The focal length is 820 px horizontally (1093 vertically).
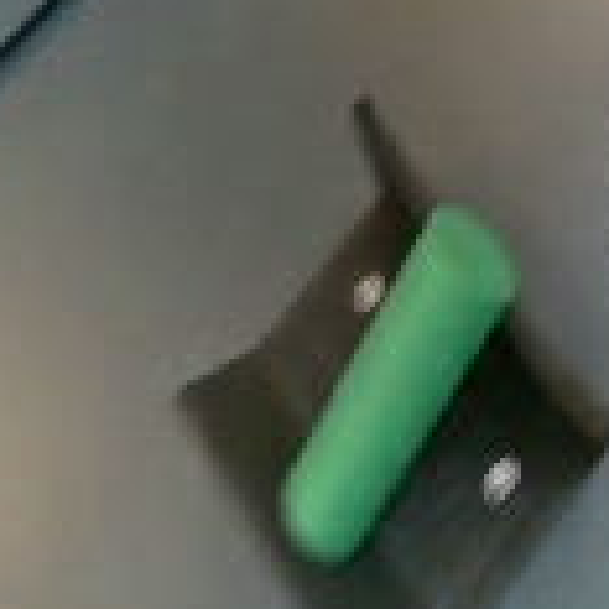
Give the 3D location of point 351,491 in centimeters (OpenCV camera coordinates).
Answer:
(1.7, 4.7, 28.2)

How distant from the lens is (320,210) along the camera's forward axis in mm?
354

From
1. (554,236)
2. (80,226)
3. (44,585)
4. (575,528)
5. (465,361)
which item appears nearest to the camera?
(465,361)

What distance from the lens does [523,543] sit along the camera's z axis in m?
0.303

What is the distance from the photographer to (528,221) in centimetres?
33.1

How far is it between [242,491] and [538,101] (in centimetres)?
17.2

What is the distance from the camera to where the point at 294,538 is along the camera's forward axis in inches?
11.78

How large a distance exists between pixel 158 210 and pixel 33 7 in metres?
0.102

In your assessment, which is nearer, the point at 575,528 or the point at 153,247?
the point at 575,528

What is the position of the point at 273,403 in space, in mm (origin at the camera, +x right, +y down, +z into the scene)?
(-11, 29, 331)

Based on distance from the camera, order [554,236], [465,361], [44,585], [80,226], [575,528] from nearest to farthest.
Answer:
[465,361]
[575,528]
[554,236]
[44,585]
[80,226]

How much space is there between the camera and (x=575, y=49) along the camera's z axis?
34.0 centimetres

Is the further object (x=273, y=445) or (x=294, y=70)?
(x=294, y=70)

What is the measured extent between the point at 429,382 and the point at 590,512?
0.092 metres

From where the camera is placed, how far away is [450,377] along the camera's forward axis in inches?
10.26

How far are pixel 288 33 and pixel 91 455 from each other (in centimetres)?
16.1

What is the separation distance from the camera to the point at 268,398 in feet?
1.085

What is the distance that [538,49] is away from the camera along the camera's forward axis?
0.344 m

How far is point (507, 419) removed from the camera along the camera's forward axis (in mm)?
312

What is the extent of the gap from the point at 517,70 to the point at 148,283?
0.176 m

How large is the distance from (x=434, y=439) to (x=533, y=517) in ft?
0.142

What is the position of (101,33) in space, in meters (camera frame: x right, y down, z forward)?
(-0.096, -0.098, 0.396)

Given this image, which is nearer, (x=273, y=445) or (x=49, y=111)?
(x=273, y=445)
